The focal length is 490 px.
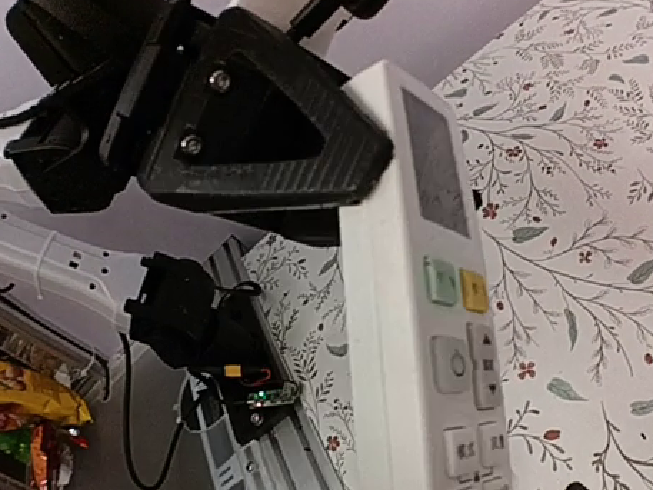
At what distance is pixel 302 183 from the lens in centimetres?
10.9

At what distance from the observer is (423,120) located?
12.0cm

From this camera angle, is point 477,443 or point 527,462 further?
point 527,462

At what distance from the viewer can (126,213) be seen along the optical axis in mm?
621

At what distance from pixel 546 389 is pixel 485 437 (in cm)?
25.3

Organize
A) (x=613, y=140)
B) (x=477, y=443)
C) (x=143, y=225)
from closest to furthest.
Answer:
1. (x=477, y=443)
2. (x=613, y=140)
3. (x=143, y=225)

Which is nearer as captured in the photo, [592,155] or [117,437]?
[592,155]

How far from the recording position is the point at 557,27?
0.53 m

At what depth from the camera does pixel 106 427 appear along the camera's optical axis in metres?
0.62

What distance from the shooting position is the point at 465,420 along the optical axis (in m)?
0.09

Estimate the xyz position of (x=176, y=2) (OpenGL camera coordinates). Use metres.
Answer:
(-0.051, 0.081, -0.145)

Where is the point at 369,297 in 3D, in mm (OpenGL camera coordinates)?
(9, -11, -102)

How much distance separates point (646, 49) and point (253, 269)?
54.0cm

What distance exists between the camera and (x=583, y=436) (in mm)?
272

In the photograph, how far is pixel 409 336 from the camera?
0.303 feet

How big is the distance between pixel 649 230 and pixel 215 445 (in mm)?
456

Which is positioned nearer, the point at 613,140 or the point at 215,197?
the point at 215,197

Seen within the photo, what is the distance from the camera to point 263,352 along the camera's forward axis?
19.64 inches

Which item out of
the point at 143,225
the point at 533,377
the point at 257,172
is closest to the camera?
the point at 257,172

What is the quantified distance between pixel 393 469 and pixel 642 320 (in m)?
0.29

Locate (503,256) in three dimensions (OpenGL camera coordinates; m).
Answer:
(0.151, -0.009, -0.399)

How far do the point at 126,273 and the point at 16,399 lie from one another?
0.37 m

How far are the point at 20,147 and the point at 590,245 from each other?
40.9cm
